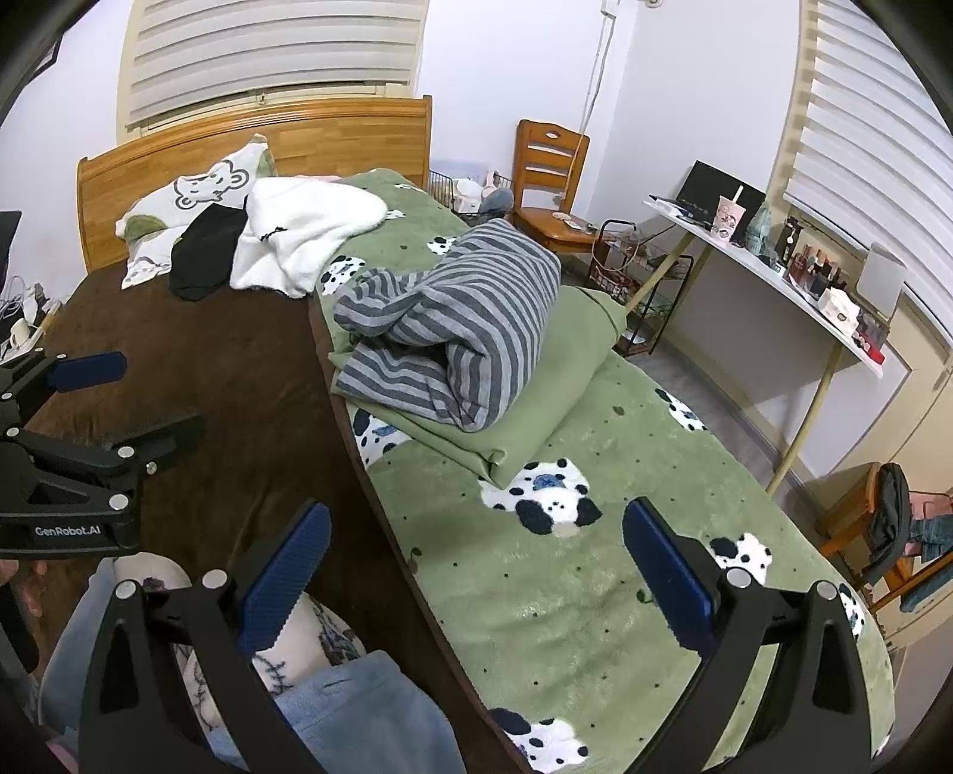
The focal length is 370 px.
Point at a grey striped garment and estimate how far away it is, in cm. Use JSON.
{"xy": [451, 337], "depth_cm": 28.2}
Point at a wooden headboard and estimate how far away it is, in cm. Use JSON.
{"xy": [352, 135], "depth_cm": 105.3}
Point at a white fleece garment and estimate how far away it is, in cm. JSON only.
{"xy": [299, 218], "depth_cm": 66.7}
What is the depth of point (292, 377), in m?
0.572
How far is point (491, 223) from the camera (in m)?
0.449
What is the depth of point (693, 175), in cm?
117.3
